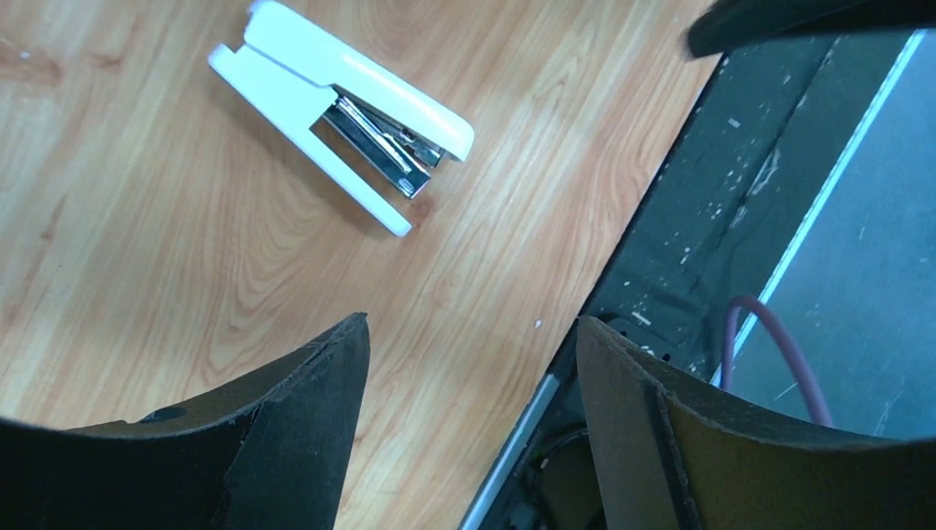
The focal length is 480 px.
Sideways adjustment for the white stapler? A rough figure will do. Say it as you would aloud.
=> Left seven centimetres.
What is the depth value of the white stapler? A rough figure will do. Say it as you would aloud.
=> Nineteen centimetres.
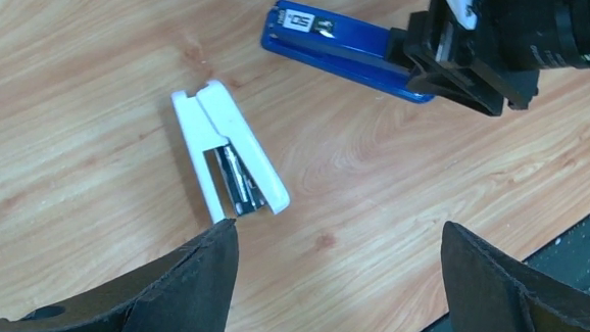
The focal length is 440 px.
Sideways adjustment for the white stapler? A rough figure will do. Say it as you would aloud.
=> Left nine centimetres.
What is the depth value of the white stapler? A rough figure will do. Say it as you would aloud.
=> Thirty centimetres.
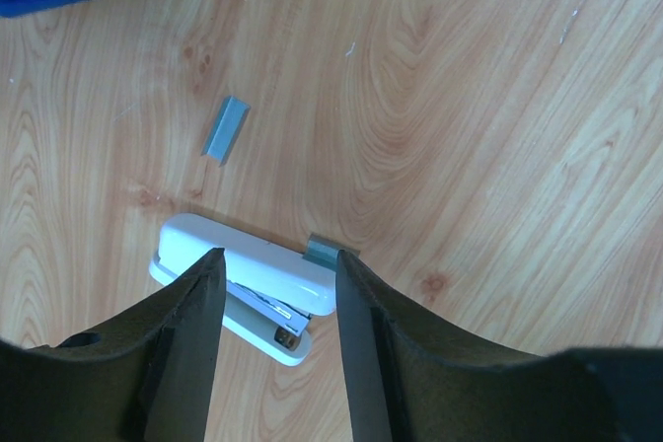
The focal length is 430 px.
What is the depth value of the stapler? A rough figure will do. Say it as you would aloud.
=> Twenty-two centimetres.
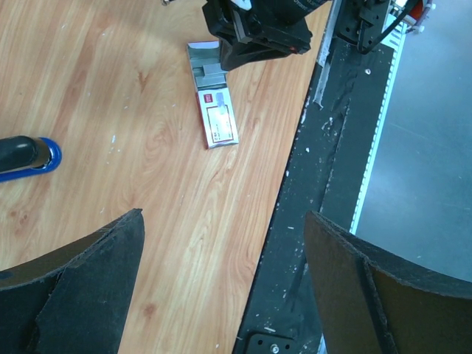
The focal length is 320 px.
What is the depth value of the blue stapler? A rough figure will do. Say it as you would aloud.
=> Twenty-seven centimetres.
